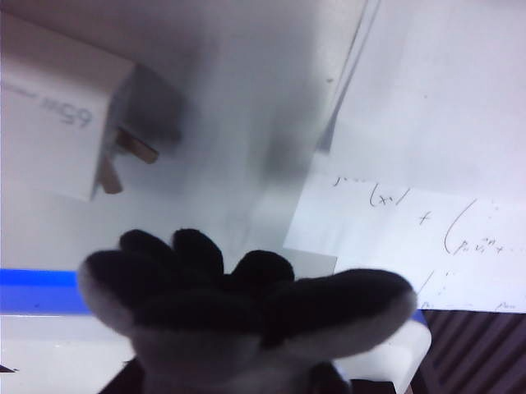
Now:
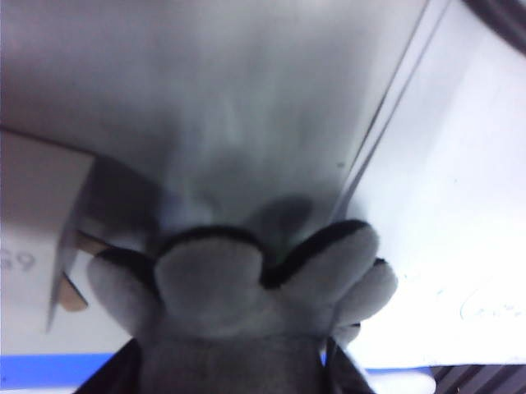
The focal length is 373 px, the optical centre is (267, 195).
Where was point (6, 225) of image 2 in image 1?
[72, 86]
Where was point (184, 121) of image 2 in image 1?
[204, 33]
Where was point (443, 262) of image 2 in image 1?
[423, 185]
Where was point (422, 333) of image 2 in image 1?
[412, 268]
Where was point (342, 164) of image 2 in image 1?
[331, 80]
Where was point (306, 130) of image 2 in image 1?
[300, 44]
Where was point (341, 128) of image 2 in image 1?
[328, 43]
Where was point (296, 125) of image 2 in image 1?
[292, 39]
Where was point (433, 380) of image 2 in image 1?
[427, 328]
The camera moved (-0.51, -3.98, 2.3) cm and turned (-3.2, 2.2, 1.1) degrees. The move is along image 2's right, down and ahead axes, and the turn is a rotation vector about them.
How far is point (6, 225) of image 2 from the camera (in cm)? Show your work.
In image 1: (72, 86)
Lens distortion: small
Without the rotation = (72, 86) rotated by (3.2, -2.2, -1.1) degrees = (47, 64)
Parallax in y = 64 − 225 = -161 px
Pixels from centre = 64 − 195 = -131 px
Depth = (focal length × move down − pixels from centre × move ahead) / parallax = (373 × (-3.98) − (-131) × 2.3) / (-161) = (-1484.54 − (-301.3)) / (-161) = -1183.24 / (-161) = 7.3 cm
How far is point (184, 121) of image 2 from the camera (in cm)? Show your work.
In image 1: (204, 33)
Lens distortion: small
Without the rotation = (204, 33) rotated by (3.2, -2.2, -1.1) degrees = (184, 8)
Parallax in y = 8 − 121 = -113 px
Pixels from centre = 8 − 195 = -187 px
Depth = (focal length × move down − pixels from centre × move ahead) / parallax = (373 × (-3.98) − (-187) × 2.3) / (-113) = (-1484.54 − (-430.1)) / (-113) = -1054.44 / (-113) = 9.3 cm
